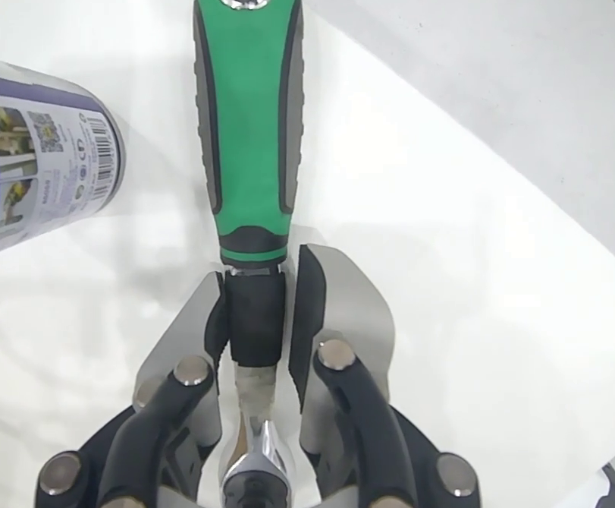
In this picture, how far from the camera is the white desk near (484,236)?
5 in, roughly.
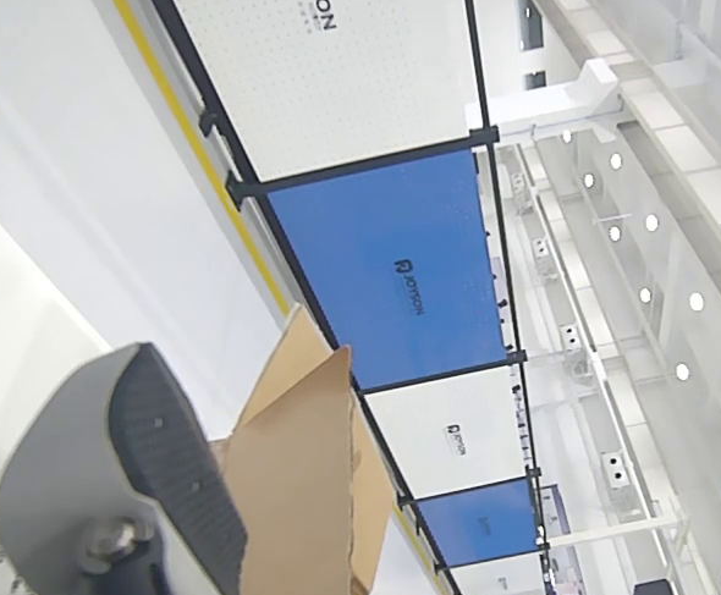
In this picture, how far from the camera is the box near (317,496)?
11 in, roughly.
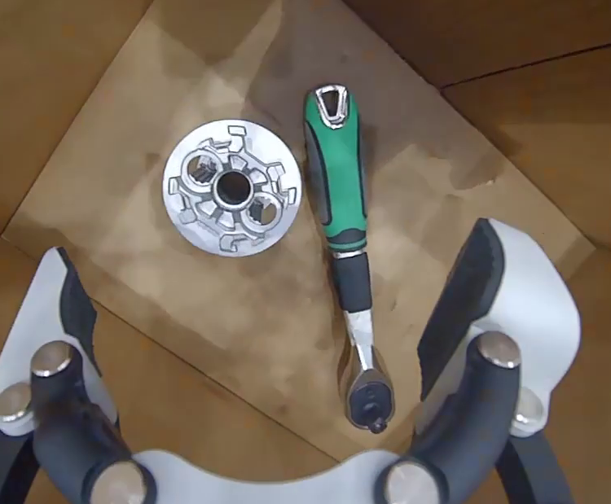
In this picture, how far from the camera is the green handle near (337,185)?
8 in, roughly.
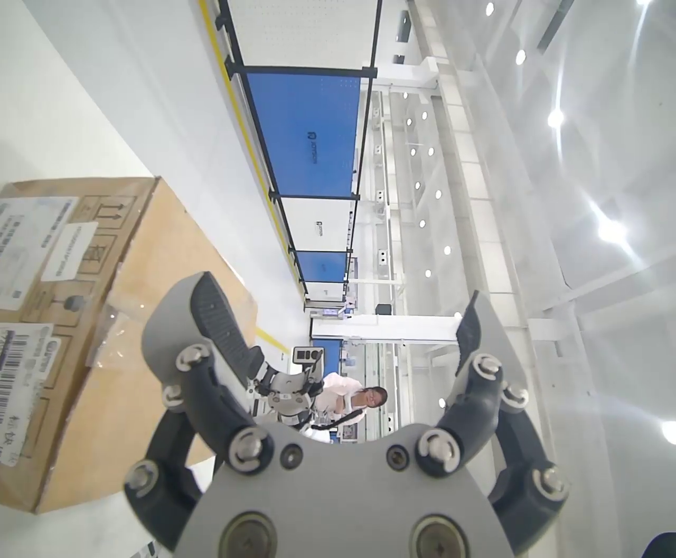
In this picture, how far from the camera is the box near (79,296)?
6 in, roughly.
